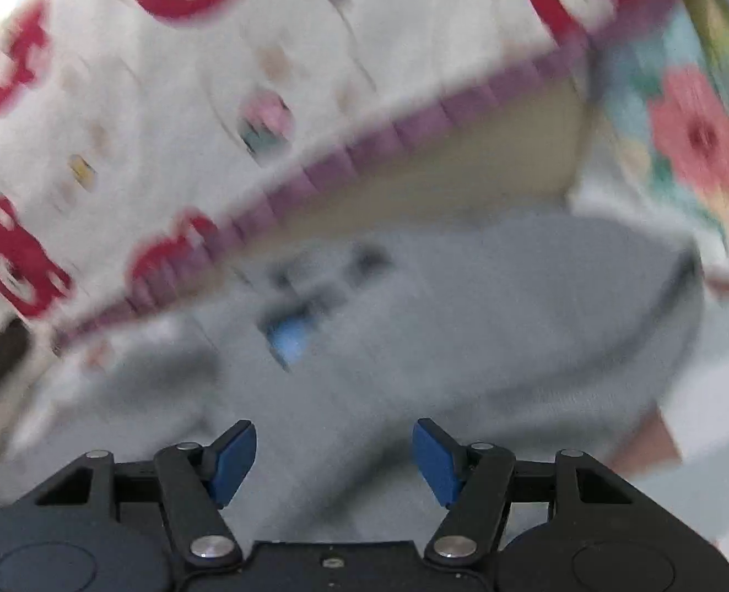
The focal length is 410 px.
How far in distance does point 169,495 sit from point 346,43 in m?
0.459

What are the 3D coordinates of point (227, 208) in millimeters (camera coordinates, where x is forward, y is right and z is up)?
(505, -173, 114)

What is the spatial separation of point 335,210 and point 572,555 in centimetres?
48.8

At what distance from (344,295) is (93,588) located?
299mm

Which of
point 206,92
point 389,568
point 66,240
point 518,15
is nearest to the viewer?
point 389,568

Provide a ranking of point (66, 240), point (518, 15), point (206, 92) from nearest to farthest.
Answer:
point (518, 15) → point (206, 92) → point (66, 240)

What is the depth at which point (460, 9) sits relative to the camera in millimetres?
361

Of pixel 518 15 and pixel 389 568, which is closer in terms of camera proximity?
pixel 389 568

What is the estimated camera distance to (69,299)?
58.1 cm

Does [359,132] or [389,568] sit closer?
[389,568]

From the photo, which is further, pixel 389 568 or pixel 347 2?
pixel 347 2

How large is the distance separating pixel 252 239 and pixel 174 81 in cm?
23.3

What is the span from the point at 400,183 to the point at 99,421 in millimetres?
435

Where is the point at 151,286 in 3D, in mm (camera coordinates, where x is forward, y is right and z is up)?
(568, -317, 21)

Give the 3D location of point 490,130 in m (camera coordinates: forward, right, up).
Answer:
(0.447, 0.148, 0.196)

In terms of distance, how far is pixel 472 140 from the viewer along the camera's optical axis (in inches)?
17.93

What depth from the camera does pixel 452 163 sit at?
47.4cm

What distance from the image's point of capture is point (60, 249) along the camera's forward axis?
0.534 m

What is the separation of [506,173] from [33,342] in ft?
2.451

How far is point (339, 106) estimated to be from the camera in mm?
434

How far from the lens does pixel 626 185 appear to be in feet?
1.420

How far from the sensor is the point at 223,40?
0.394 meters

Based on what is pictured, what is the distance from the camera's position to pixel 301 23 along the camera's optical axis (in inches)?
15.20
